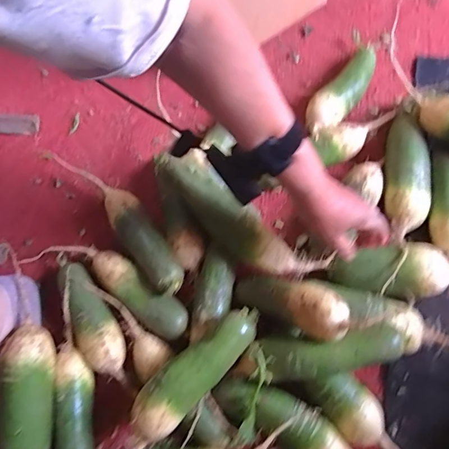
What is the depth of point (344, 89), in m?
0.66
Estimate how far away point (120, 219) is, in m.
0.60
